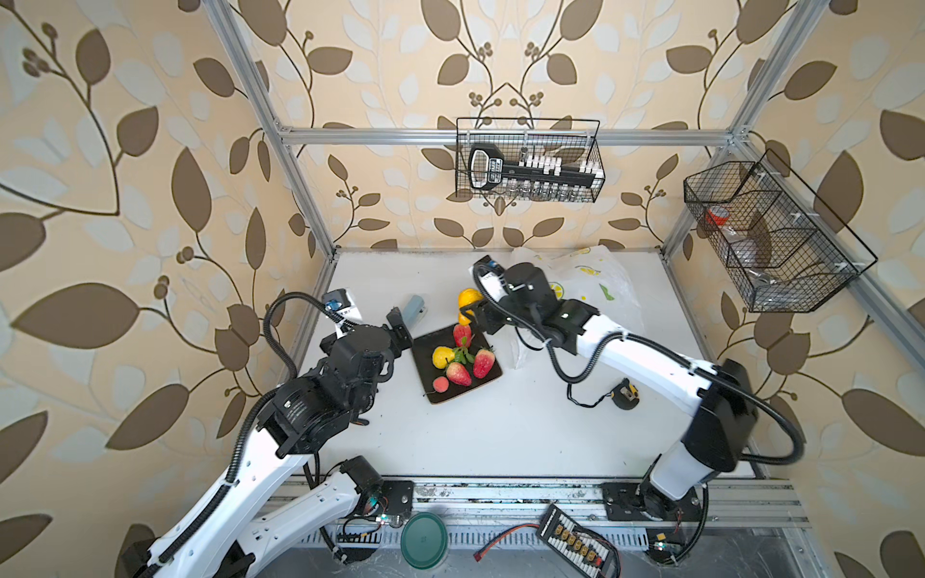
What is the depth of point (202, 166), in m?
0.706
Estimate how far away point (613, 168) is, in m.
1.025
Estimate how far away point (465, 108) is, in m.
0.886
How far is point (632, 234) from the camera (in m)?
1.208
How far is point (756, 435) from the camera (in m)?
0.880
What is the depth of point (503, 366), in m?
0.944
